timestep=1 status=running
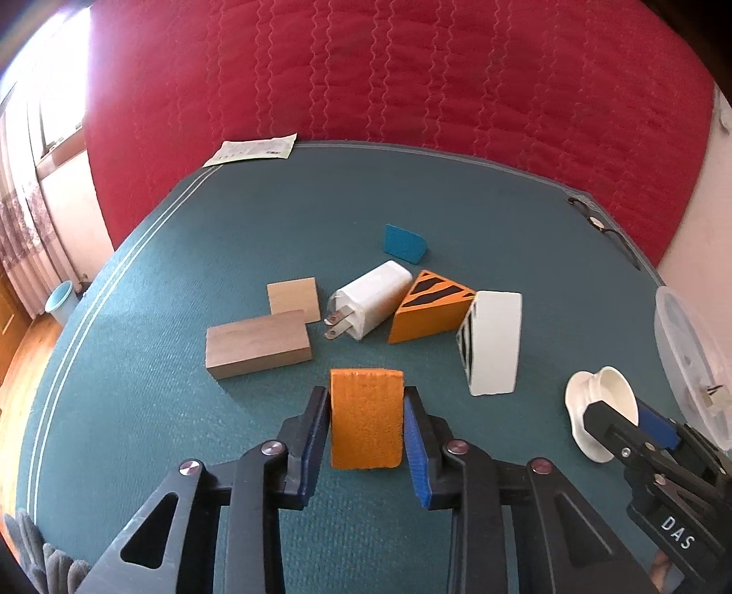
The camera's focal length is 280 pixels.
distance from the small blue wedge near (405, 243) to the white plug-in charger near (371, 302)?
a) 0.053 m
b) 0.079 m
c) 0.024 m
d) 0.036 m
b)
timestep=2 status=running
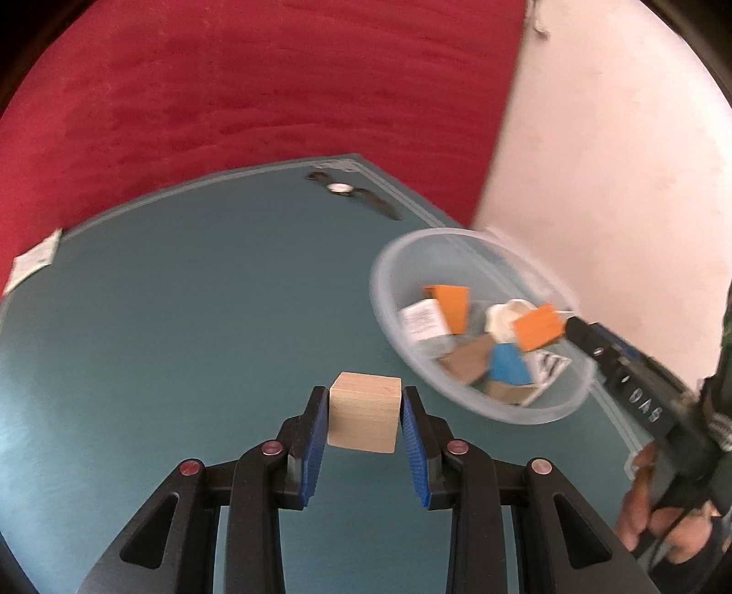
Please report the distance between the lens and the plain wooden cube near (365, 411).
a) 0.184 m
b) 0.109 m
b)
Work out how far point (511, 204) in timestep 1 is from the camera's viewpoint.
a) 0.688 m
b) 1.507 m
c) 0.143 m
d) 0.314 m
d)
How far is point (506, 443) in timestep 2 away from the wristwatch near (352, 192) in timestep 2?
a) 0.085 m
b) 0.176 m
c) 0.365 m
c)
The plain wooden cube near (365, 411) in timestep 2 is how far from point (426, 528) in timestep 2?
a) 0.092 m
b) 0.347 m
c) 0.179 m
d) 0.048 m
a)
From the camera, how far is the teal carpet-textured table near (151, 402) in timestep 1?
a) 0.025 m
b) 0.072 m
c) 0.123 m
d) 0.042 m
c)
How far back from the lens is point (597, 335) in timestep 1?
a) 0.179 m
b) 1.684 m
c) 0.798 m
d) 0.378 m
a)
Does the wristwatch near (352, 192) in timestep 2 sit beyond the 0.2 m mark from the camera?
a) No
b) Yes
b)
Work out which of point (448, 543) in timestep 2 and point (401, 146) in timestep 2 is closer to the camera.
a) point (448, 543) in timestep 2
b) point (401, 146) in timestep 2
a)
